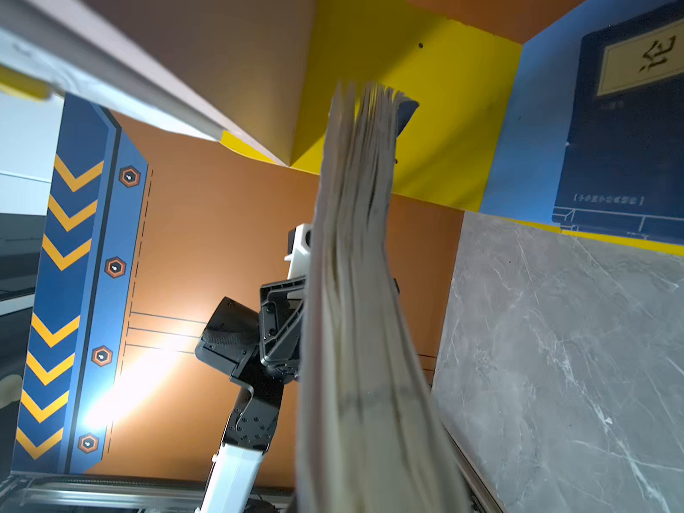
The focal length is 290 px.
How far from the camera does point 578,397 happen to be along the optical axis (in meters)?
0.348

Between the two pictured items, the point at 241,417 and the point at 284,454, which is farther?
the point at 241,417

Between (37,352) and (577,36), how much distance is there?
1085 millimetres

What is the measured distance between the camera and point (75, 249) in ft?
2.223

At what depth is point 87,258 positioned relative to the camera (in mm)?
682

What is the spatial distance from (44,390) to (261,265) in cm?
55.1

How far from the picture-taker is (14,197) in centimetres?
170.4

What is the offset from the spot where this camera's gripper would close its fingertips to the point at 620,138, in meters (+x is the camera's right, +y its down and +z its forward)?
(0.180, -0.121, 0.083)

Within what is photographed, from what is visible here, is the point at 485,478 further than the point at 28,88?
Yes

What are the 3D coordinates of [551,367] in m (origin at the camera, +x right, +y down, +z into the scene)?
(0.293, 0.145, 0.392)

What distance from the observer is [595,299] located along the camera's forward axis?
0.345m

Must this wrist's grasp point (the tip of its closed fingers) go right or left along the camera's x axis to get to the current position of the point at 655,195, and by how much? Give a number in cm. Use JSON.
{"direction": "right", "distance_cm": 18.1}

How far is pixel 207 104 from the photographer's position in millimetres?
89

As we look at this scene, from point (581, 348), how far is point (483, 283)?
22.9 cm

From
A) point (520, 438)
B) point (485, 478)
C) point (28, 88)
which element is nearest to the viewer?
point (28, 88)

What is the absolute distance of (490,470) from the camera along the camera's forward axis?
0.474m

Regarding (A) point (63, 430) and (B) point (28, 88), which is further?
(A) point (63, 430)

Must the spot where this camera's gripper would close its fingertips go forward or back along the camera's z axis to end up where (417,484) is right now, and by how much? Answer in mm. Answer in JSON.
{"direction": "back", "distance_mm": 24}

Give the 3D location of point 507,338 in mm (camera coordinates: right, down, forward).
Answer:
(285, 131, 485)

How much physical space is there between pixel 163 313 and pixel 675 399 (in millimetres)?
863

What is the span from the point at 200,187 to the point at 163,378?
17.32 inches

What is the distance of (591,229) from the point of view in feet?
0.657

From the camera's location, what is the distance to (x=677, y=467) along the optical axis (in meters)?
0.251

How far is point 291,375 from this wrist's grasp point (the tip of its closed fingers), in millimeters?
229

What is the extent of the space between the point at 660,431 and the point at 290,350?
1.175ft

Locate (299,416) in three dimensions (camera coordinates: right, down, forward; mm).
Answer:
(-12, 43, 84)

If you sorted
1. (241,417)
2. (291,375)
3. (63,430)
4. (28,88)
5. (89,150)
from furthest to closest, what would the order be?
1. (63,430)
2. (89,150)
3. (241,417)
4. (291,375)
5. (28,88)
